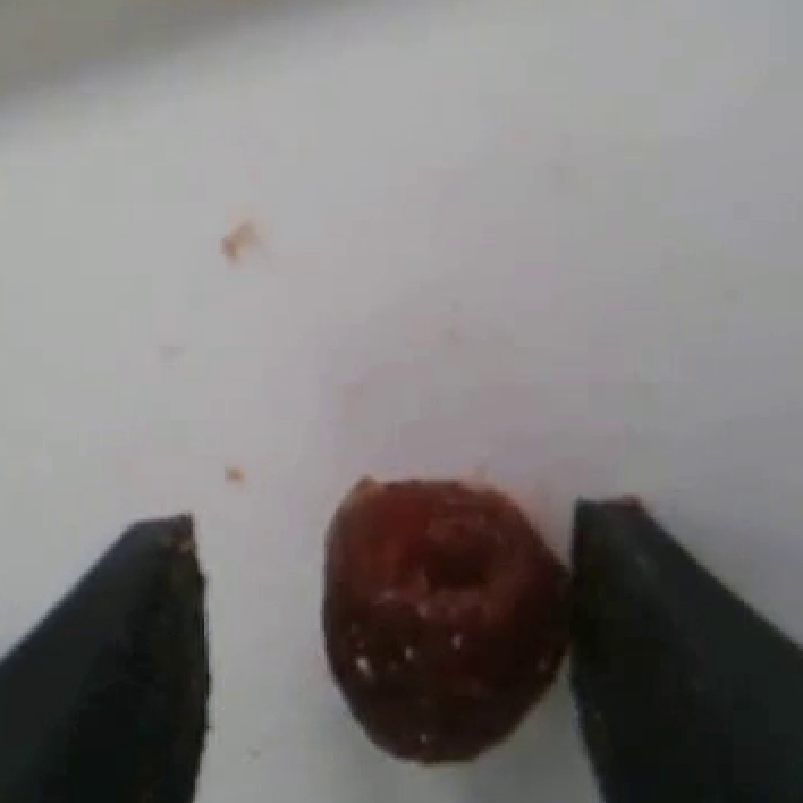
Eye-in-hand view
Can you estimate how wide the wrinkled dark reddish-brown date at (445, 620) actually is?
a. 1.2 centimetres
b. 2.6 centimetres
b.
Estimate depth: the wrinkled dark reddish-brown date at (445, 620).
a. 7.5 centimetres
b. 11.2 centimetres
b.
